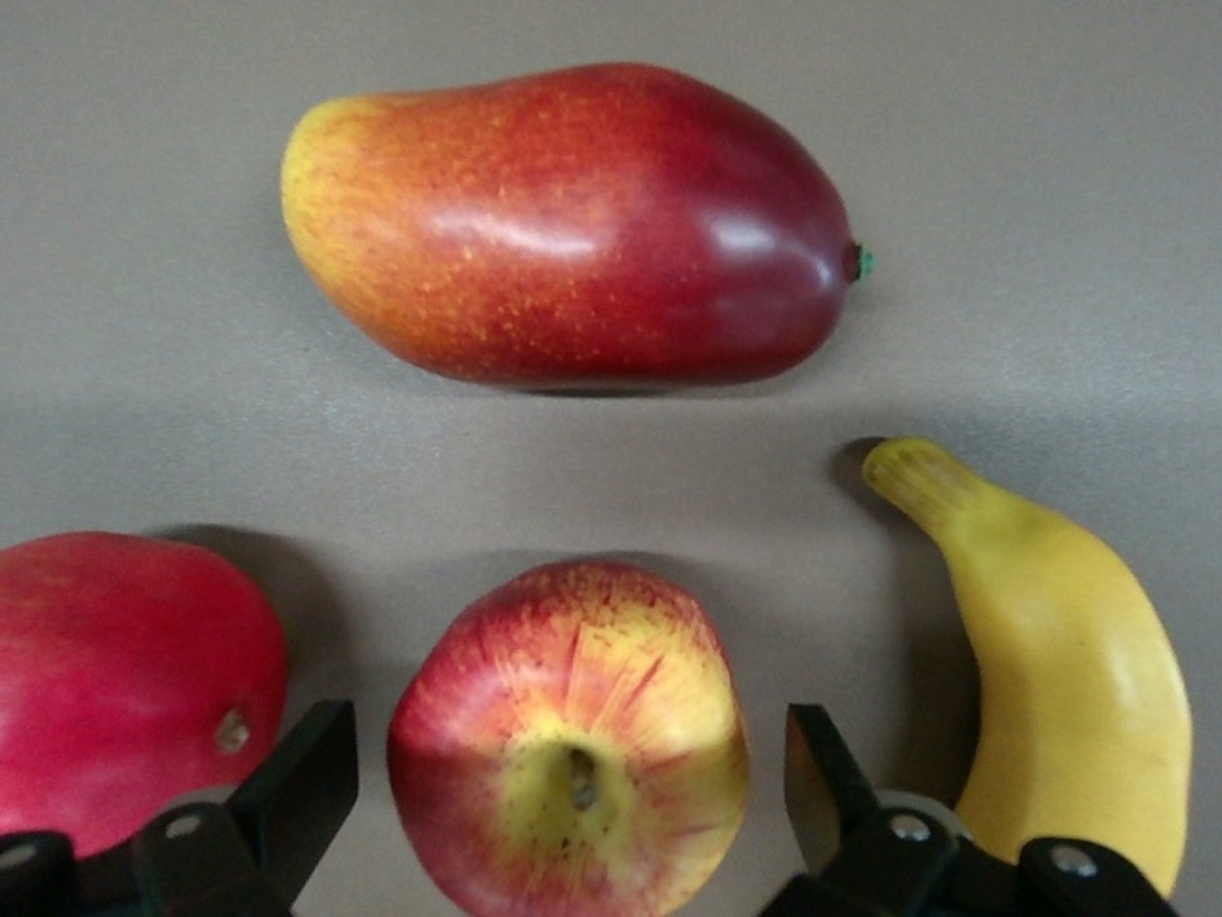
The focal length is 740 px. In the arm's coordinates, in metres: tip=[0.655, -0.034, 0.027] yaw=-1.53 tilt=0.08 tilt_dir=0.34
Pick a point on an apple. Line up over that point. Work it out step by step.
Apple: pixel (566, 746)
Where the gripper would land: (570, 746)
Offset right in the picture ~ 0.001 m
Offset up in the picture ~ 0.012 m
Picture right, in the arm's axes = (cos(yaw), sin(yaw)) = (cos(-1.53), sin(-1.53)) = (0.041, -0.999)
Picture up, in the arm's axes = (-sin(yaw), cos(yaw)) = (0.999, 0.041)
Move = offset right * picture right + offset up * picture up = 0.001 * (0.041, -0.999) + 0.012 * (0.999, 0.041) = (0.012, -0.001) m
New position = tip + move = (0.655, -0.034) + (0.012, -0.001) = (0.667, -0.035) m
Length of the move = sqrt(0.012**2 + (-0.001)**2) = 0.012 m
Lined up before moving (within 0.02 m)? 0.012 < 0.02, so yes
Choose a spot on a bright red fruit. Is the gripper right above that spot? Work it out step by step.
Bright red fruit: pixel (142, 650)
Where the gripper would land: (570, 746)
Offset right in the picture ~ -0.079 m
Offset up in the picture ~ 0.029 m
Picture right, in the arm's axes = (cos(yaw), sin(yaw)) = (cos(-1.53), sin(-1.53)) = (0.041, -0.999)
Picture up, in the arm's axes = (-sin(yaw), cos(yaw)) = (0.999, 0.041)
Move = offset right * picture right + offset up * picture up = -0.079 * (0.041, -0.999) + 0.029 * (0.999, 0.041) = (0.026, 0.080) m
New position = tip + move = (0.655, -0.034) + (0.026, 0.080) = (0.681, 0.046) m
Length of the move = sqrt(0.026**2 + 0.080**2) = 0.084 m
Lined up (within 0.02 m)? 0.084 >= 0.02, so no
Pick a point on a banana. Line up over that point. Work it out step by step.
Banana: pixel (1083, 749)
Where the gripper would land: (570, 746)
Offset right in the picture ~ 0.110 m
Offset up in the picture ~ 0.001 m
Picture right, in the arm's axes = (cos(yaw), sin(yaw)) = (cos(-1.53), sin(-1.53)) = (0.041, -0.999)
Picture up, in the arm's axes = (-sin(yaw), cos(yaw)) = (0.999, 0.041)
Move = offset right * picture right + offset up * picture up = 0.110 * (0.041, -0.999) + 0.001 * (0.999, 0.041) = (0.006, -0.110) m
New position = tip + move = (0.655, -0.034) + (0.006, -0.110) = (0.661, -0.144) m
Length of the move = sqrt(0.006**2 + (-0.110)**2) = 0.110 m
Lined up before moving (within 0.02 m)? 0.110 >= 0.02, so no
